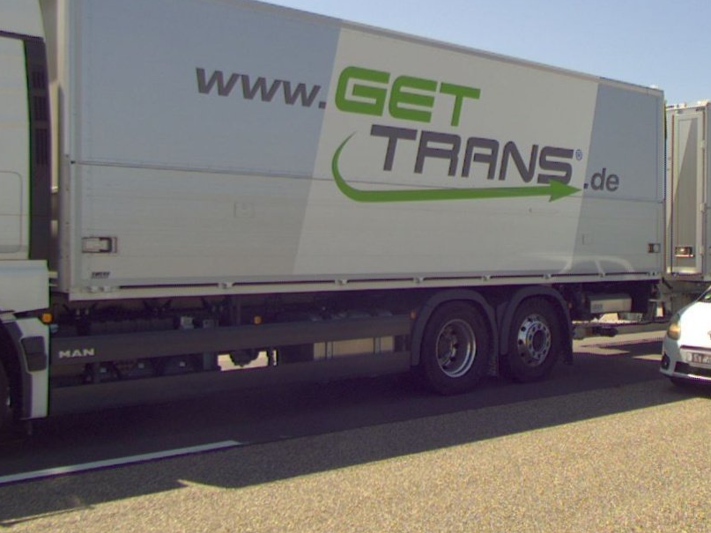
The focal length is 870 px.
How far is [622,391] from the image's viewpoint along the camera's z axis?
9.38m

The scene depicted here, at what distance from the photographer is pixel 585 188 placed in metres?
10.6

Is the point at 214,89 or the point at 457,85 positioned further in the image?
the point at 457,85

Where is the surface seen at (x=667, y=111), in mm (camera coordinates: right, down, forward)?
(4643, -2218, 12805)

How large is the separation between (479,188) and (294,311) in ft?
8.19

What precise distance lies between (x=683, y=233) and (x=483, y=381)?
4452 mm

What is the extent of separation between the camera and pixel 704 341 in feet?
30.2

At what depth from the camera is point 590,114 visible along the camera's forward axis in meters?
10.7

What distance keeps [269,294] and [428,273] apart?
166 cm

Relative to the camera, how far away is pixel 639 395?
9233 millimetres

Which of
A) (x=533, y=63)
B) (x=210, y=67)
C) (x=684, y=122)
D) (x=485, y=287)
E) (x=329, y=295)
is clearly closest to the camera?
(x=210, y=67)

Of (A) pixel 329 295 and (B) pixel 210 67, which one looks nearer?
(B) pixel 210 67

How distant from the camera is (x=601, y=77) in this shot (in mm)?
10737

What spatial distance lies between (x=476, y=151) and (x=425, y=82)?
0.98 m

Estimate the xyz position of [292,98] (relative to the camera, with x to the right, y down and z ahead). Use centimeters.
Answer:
(-56, -147, 792)

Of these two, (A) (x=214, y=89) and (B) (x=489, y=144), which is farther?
(B) (x=489, y=144)

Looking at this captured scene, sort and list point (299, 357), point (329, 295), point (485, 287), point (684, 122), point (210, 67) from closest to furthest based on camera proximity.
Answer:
point (210, 67) < point (299, 357) < point (329, 295) < point (485, 287) < point (684, 122)

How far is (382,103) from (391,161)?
56 cm

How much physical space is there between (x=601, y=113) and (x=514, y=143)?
170cm

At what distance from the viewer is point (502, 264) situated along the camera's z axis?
9692mm

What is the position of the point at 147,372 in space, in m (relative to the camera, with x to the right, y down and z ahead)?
(-1.69, 0.83, 7.24)

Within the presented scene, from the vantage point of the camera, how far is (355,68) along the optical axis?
836 cm

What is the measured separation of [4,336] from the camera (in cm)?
699
